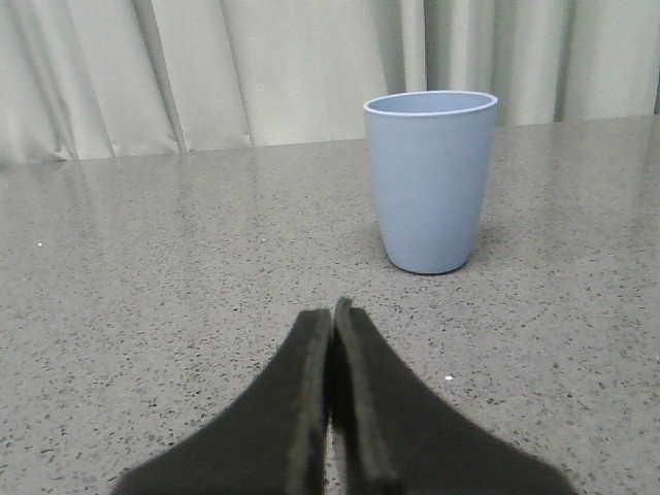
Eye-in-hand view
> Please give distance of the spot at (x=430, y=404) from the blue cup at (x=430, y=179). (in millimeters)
~220 mm
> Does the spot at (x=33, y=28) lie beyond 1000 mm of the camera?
nope
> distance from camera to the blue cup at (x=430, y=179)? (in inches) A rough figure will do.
About 11 in.
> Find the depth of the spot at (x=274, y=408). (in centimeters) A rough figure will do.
I'd estimate 7 cm.
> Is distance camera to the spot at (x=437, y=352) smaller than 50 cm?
yep
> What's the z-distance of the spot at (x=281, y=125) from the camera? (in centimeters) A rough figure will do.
Its depth is about 68 cm.
